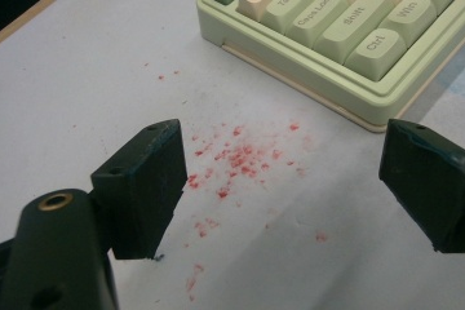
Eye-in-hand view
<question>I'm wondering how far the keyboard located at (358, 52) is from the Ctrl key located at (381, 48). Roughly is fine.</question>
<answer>~0.01 m</answer>
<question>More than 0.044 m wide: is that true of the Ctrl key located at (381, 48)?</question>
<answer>no</answer>
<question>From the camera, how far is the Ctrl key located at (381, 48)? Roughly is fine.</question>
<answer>~0.12 m</answer>
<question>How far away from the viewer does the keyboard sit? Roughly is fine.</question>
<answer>~0.12 m</answer>
